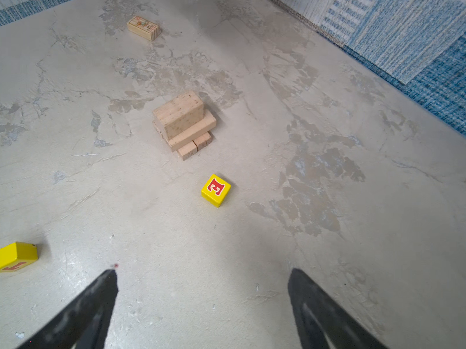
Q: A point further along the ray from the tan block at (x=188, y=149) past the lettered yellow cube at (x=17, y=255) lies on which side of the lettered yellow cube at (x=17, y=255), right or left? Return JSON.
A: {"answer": "left"}
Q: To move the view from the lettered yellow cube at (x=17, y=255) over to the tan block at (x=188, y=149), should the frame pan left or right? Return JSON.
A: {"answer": "right"}
